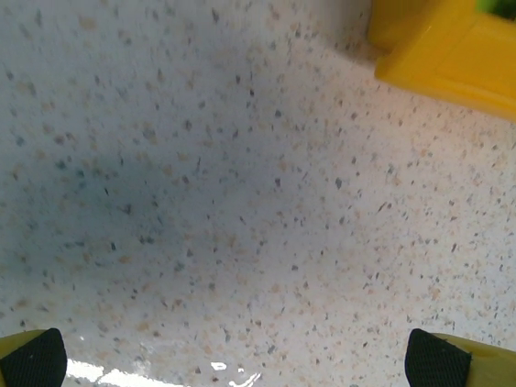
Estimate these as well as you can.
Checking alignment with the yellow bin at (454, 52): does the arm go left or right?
For alignment with the yellow bin at (454, 52), the direction of travel is right.
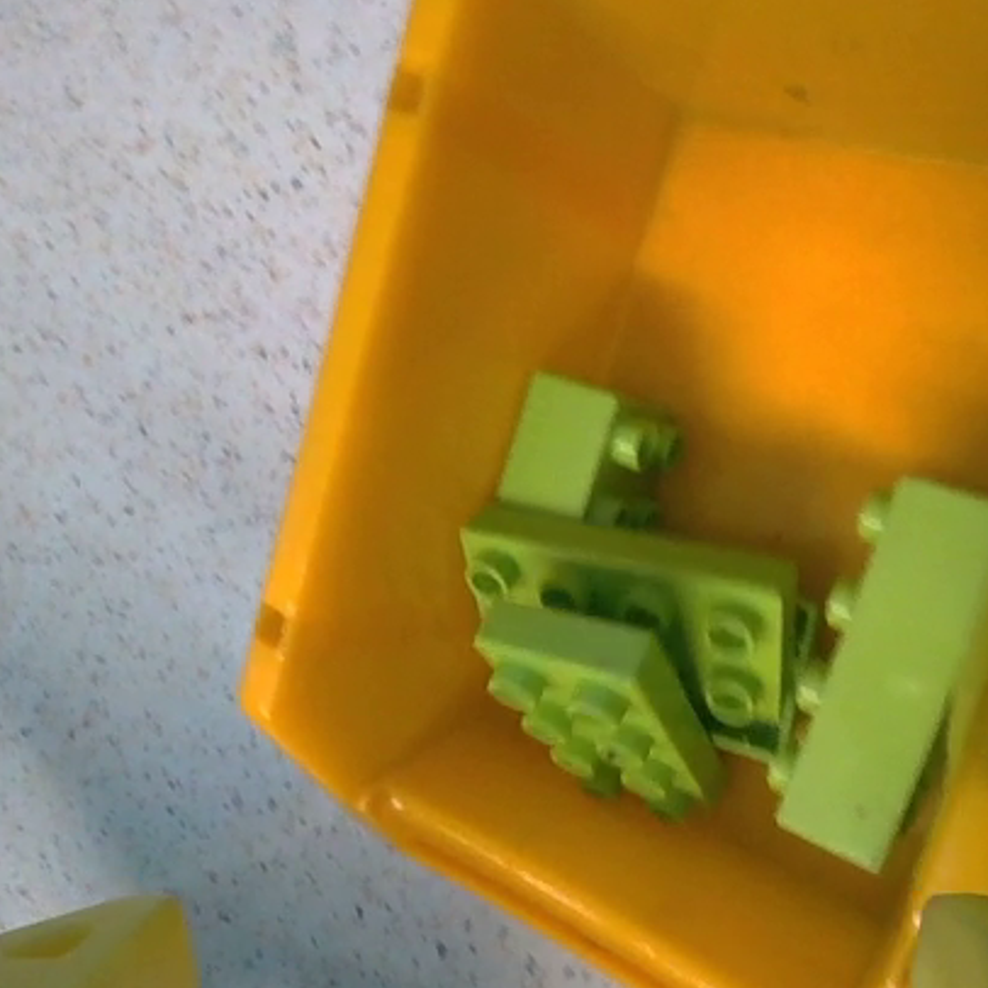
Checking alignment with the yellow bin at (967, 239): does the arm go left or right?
For alignment with the yellow bin at (967, 239), the direction of travel is right.
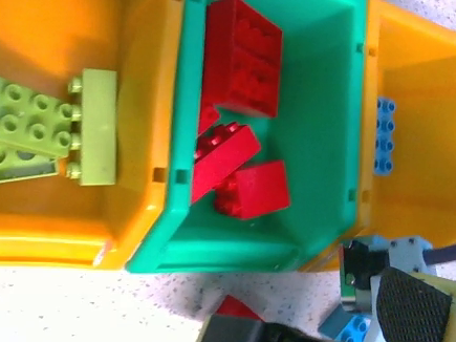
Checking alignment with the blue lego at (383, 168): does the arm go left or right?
For alignment with the blue lego at (383, 168), the direction of travel is right.
